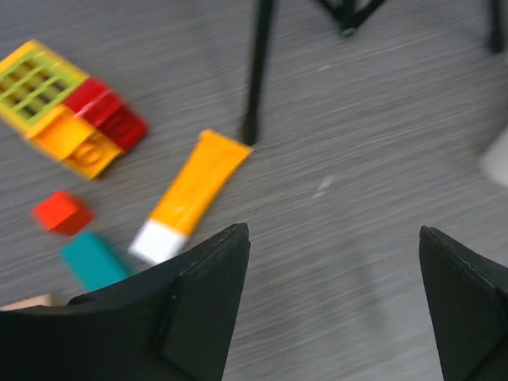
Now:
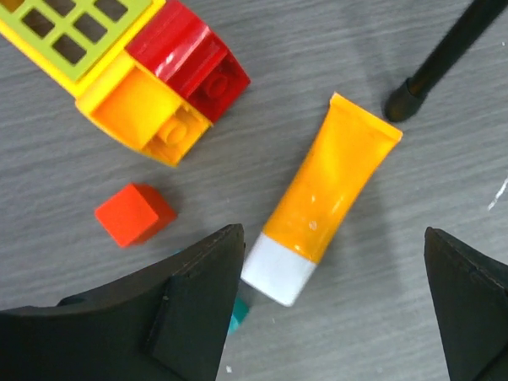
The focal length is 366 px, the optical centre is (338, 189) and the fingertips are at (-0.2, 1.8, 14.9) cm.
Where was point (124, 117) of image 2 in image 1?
[54, 139]
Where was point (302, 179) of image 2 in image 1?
[177, 181]
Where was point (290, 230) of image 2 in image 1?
[166, 214]
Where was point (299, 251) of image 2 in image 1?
[171, 228]
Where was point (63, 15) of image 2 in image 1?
[30, 92]
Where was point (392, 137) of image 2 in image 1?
[242, 153]
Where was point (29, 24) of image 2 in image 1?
[10, 99]
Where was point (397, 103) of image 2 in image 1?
[242, 129]
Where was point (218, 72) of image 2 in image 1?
[119, 116]
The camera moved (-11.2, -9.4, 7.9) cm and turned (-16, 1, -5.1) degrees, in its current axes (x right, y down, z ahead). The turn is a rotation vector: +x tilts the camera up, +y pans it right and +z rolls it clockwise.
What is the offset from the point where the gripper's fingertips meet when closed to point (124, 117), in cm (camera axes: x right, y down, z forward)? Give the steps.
Match in image 1: (54, 139)
Lens distortion: small
Corrected for the turn = (54, 139) rotated by (16, -1, 5.1) degrees = (27, -3)
Shift in y = -3 - 117 = -120 px
Pixels from centre = -3 - 189 = -192 px
Depth = (focal length · move down - pixels from centre · move ahead) / shift = (366 · (-9.4) - (-192) · 7.9) / (-120) = (-3440.4 - (-1516.8)) / (-120) = -1923.6 / (-120) = 16.0 cm
Right of the camera ≈ -9.5 cm
Down from the camera ≈ -3.2 cm
From the fingertips = (right, down, depth) - fingertips = (-9.5, -3.2, 16.0) - (-0.2, 1.8, 14.9) = (-9.3, -5.0, 1.1) cm
Between the fingers? no
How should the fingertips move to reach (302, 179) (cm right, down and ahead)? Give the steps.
Match in image 1: (177, 181)
Lens distortion: small
Corrected for the turn = (177, 181) rotated by (16, -1, 5.1) degrees = (167, 59)
Shift in x = 167 - 302 = -135 px
Pixels from centre = 167 - 338 = -171 px
Depth = (focal length · move right - pixels from centre · move ahead) / shift = (366 · (-11.2) - (-171) · 7.9) / (-135) = (-4099.2 - (-1350.9)) / (-135) = -2748.3 / (-135) = 20.4 cm
Right of the camera = (x - centre x) · depth / focal length = (302 - 338) · 20.4 / 366 = -2.0 cm
Down from the camera = (y - centre y) · depth / focal length = (179 - 189) · 20.4 / 366 = -0.6 cm
From the fingertips = (right, down, depth) - fingertips = (-2.0, -0.6, 20.4) - (-0.2, 1.8, 14.9) = (-1.8, -2.4, 5.5) cm
Between the fingers? no
